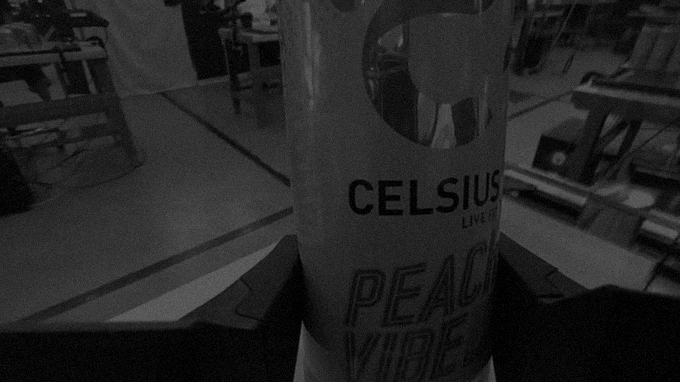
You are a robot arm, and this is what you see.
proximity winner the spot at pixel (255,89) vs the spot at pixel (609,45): The spot at pixel (255,89).
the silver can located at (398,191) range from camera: 7.0 cm.
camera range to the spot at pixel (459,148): 6.9 cm.
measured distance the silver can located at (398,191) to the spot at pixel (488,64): 3.1 cm.
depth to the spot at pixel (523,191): 58.3 cm.
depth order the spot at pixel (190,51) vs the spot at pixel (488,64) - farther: The spot at pixel (190,51).
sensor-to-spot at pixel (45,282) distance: 158.0 cm.
